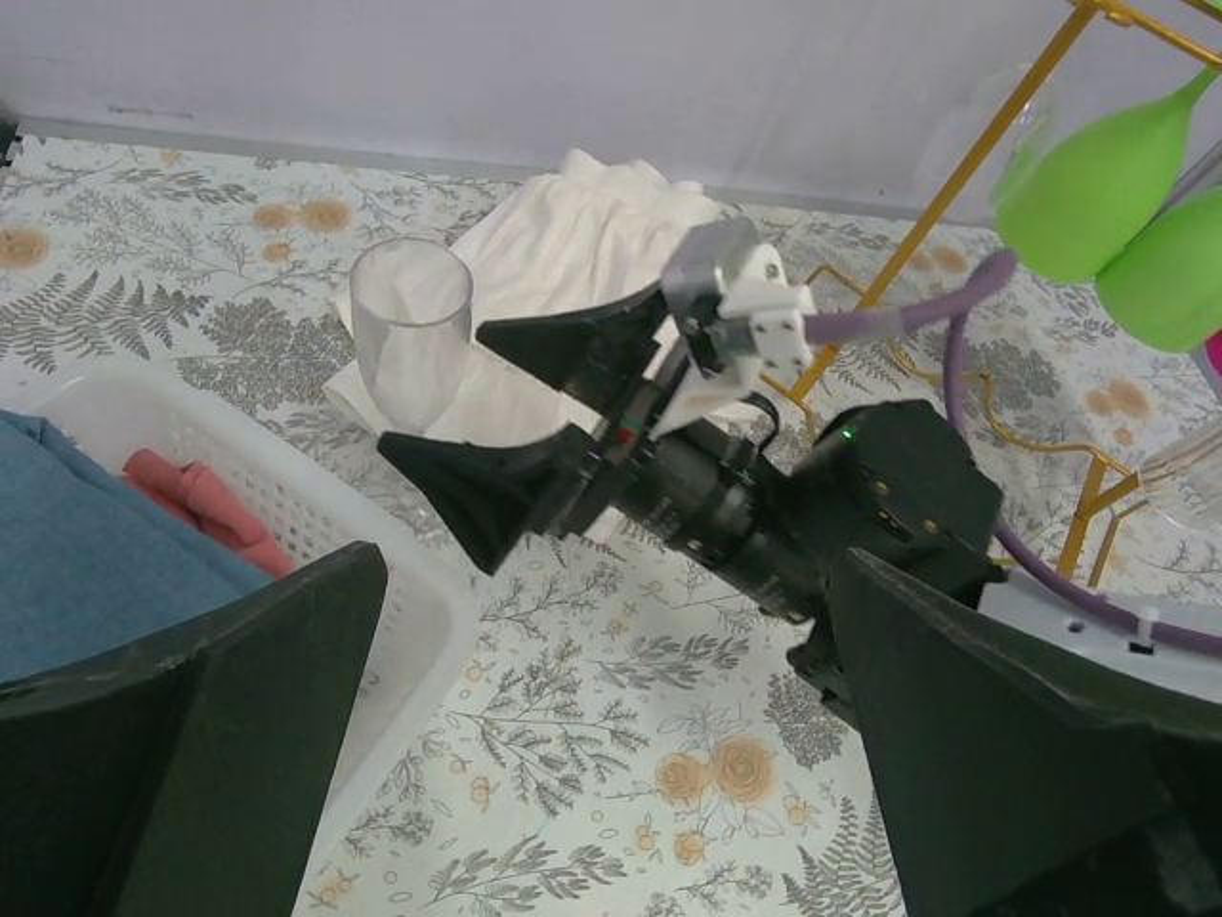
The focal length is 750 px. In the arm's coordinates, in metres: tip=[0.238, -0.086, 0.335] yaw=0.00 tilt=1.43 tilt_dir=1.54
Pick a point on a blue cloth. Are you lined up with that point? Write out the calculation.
Blue cloth: pixel (100, 568)
Going straight down, the gripper lands at: (479, 792)
Offset right in the image ≈ -0.183 m
Offset up in the image ≈ 0.071 m
Image right, in the arm's axes = (cos(yaw), sin(yaw)) = (cos(0.00), sin(0.00)) = (1.000, 0.000)
Image up, in the arm's axes = (-sin(yaw), cos(yaw)) = (0.000, 1.000)
Move = offset right · image right + offset up · image up = -0.183 · (1.000, 0.000) + 0.071 · (0.000, 1.000) = (-0.183, 0.071) m
Goal = tip + move = (0.238, -0.086) + (-0.183, 0.071) = (0.055, -0.015) m
Length of the move = √((-0.183)² + 0.071²) = 0.196 m
Lined up (within 0.02 m)? 0.196 ≥ 0.02, so no
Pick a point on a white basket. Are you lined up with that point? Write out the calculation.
White basket: pixel (117, 405)
Going straight down, the gripper lands at: (479, 792)
Offset right in the image ≈ -0.215 m
Offset up in the image ≈ 0.172 m
Image right, in the arm's axes = (cos(yaw), sin(yaw)) = (cos(0.00), sin(0.00)) = (1.000, 0.000)
Image up, in the arm's axes = (-sin(yaw), cos(yaw)) = (0.000, 1.000)
Move = offset right · image right + offset up · image up = -0.215 · (1.000, 0.000) + 0.172 · (0.000, 1.000) = (-0.215, 0.172) m
Goal = tip + move = (0.238, -0.086) + (-0.215, 0.172) = (0.023, 0.086) m
Length of the move = √((-0.215)² + 0.172²) = 0.275 m
Lined up (within 0.02 m)? 0.275 ≥ 0.02, so no
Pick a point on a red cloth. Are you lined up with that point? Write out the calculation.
Red cloth: pixel (193, 491)
Going straight down, the gripper lands at: (479, 792)
Offset right in the image ≈ -0.168 m
Offset up in the image ≈ 0.131 m
Image right, in the arm's axes = (cos(yaw), sin(yaw)) = (cos(0.00), sin(0.00)) = (1.000, 0.000)
Image up, in the arm's axes = (-sin(yaw), cos(yaw)) = (0.000, 1.000)
Move = offset right · image right + offset up · image up = -0.168 · (1.000, 0.000) + 0.131 · (0.000, 1.000) = (-0.168, 0.131) m
Goal = tip + move = (0.238, -0.086) + (-0.168, 0.131) = (0.070, 0.045) m
Length of the move = √((-0.168)² + 0.131²) = 0.213 m
Lined up (within 0.02 m)? 0.213 ≥ 0.02, so no
